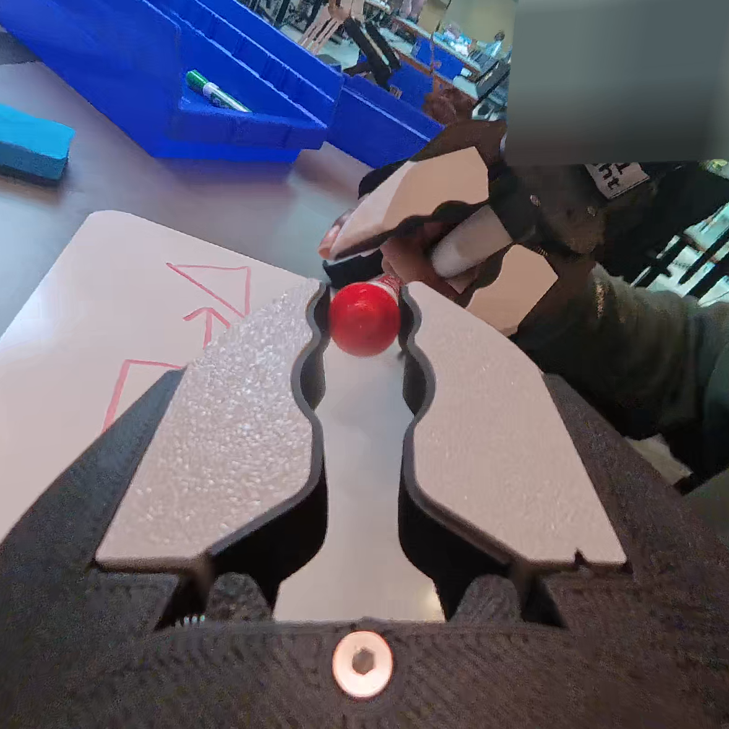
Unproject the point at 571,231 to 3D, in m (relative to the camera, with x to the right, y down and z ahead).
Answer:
(0.101, -0.065, 0.237)

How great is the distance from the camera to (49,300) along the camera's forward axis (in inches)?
9.39

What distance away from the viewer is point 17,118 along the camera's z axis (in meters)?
0.299

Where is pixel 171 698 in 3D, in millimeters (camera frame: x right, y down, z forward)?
(-18, 31, 50)

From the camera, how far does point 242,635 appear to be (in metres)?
0.054

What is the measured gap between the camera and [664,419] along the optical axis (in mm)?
417

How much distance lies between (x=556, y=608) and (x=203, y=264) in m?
0.302

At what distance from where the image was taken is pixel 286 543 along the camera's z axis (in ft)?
0.239

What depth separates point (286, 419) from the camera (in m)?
0.085

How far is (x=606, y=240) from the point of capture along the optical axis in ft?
4.078

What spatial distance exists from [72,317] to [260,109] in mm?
406

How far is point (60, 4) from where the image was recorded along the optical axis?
37.9 cm

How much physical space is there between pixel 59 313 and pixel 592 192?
27.2 centimetres

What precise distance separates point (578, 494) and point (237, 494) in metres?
0.049

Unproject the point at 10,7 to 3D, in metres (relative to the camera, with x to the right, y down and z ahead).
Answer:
(-0.313, -0.318, 0.416)

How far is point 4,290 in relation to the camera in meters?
0.230
